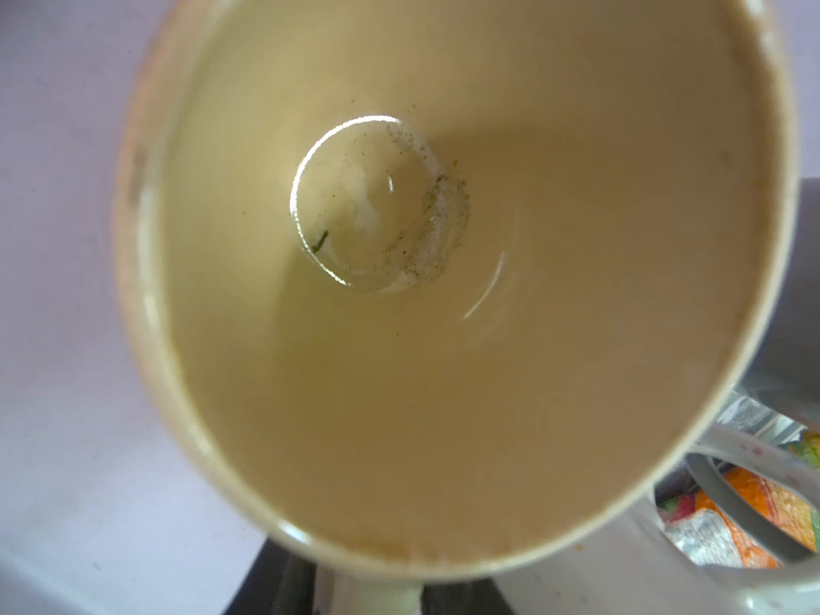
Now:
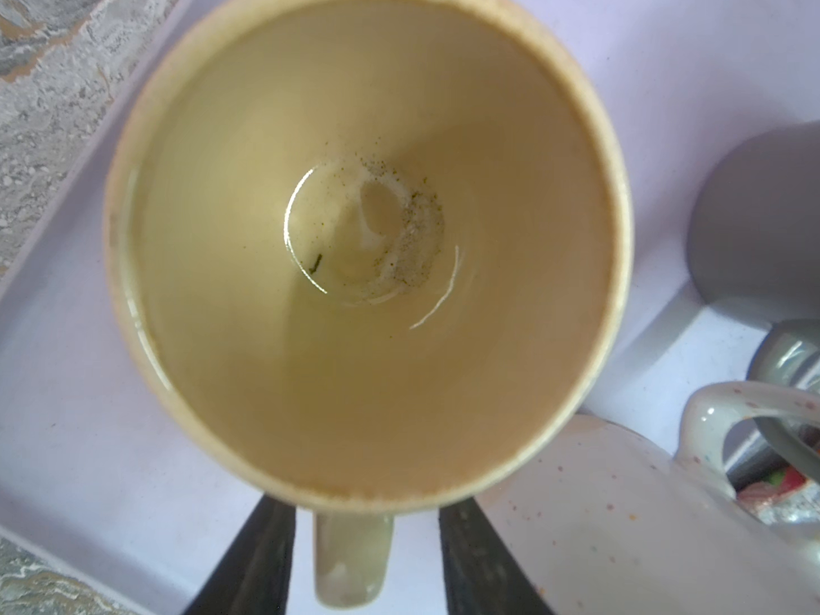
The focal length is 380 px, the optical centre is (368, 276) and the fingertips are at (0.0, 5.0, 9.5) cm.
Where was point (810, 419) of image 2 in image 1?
[751, 464]
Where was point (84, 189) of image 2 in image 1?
out of view
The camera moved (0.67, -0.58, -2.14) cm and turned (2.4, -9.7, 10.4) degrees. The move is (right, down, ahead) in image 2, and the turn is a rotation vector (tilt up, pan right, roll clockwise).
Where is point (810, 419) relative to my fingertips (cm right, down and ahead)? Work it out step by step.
Same point in image 1: (751, 464)
Lens distortion: small
Corrected for the turn = (751, 464) rotated by (-2.4, 9.7, -10.4) degrees = (961, 433)
Parallax in x = 961 - 810 = 151 px
Pixels from centre = 961 - 368 = 593 px
Depth = (focal length × move right - pixels from centre × move ahead) / parallax = (380 × 0.67 - 593 × (-2.14)) / 151 = (254.6 - (-1269.02)) / 151 = 1523.62 / 151 = 10.1 cm
Right of the camera ≈ 11.8 cm
Down from the camera ≈ 3.6 cm
Offset = (right, down, depth) - fingertips = (11.8, 3.6, 10.1) - (0.0, 5.0, 9.5) = (11.8, -1.4, 0.6) cm
Between the fingers? no
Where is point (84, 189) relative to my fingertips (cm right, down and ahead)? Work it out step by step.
Same point in image 1: out of view, so can't triangulate
Depth by eye ≈ 13.2 cm
Right of the camera ≈ -9.9 cm
Down from the camera ≈ -2.8 cm
Offset = (right, down, depth) - fingertips = (-9.9, -2.8, 13.2) - (0.0, 5.0, 9.5) = (-9.9, -7.8, 3.7) cm
Between the fingers? no
